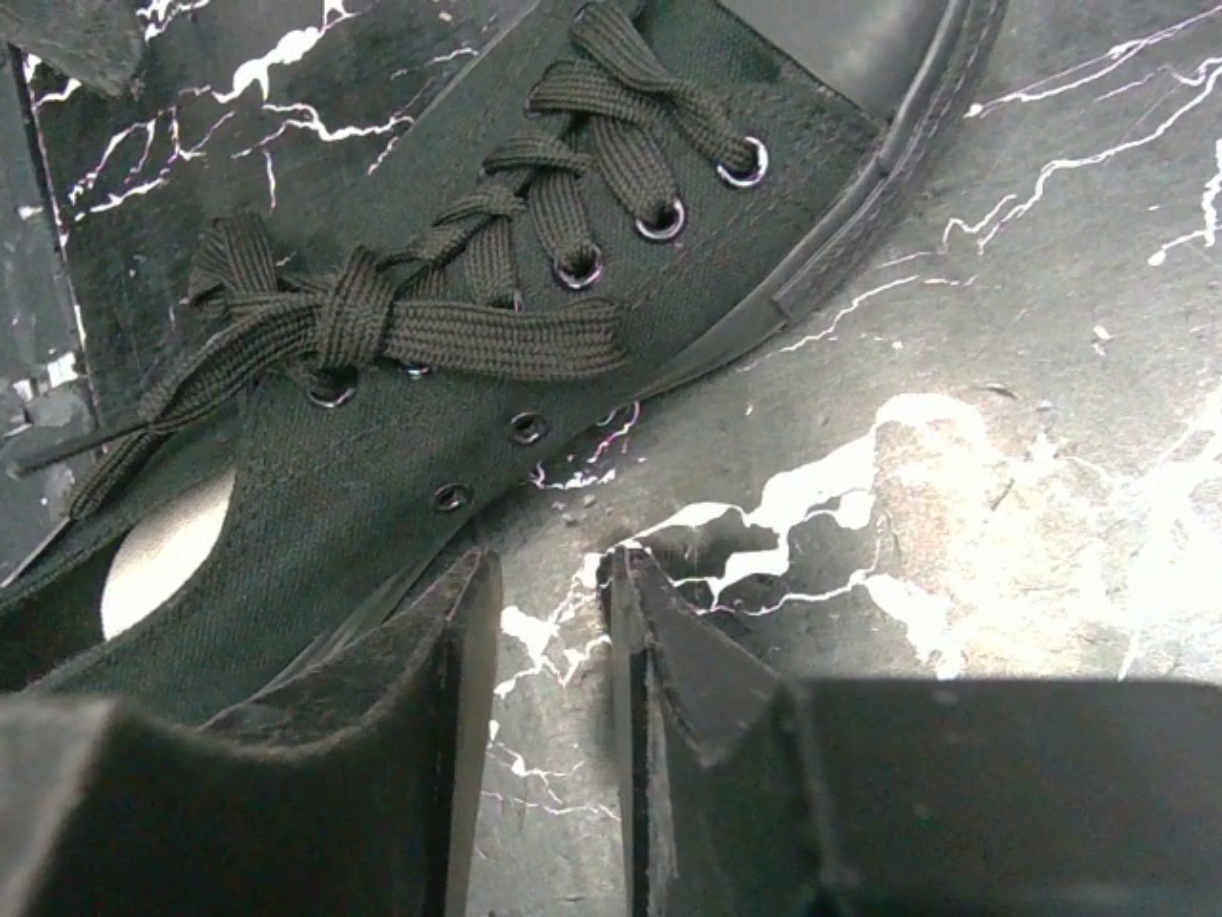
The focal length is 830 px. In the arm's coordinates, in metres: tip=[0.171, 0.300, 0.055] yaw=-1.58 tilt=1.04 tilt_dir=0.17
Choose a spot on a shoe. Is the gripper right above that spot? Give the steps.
Shoe: at (709, 142)
Spot straight below the gripper: (611, 568)
Offset right in the image: about 0.032 m
Offset up in the image: about 0.070 m
Image right, in the arm's axes = (cos(yaw), sin(yaw)) = (cos(-1.58), sin(-1.58)) = (-0.009, -1.000)
Image up, in the arm's axes = (-sin(yaw), cos(yaw)) = (1.000, -0.009)
Move = offset right * image right + offset up * image up = 0.032 * (-0.009, -1.000) + 0.070 * (1.000, -0.009) = (0.070, -0.033) m
New position = tip + move = (0.171, 0.300) + (0.070, -0.033) = (0.241, 0.267) m
Distance to move = sqrt(0.070^2 + (-0.033)^2) = 0.077 m
Lined up (within 0.02 m)? 0.077 >= 0.02, so no
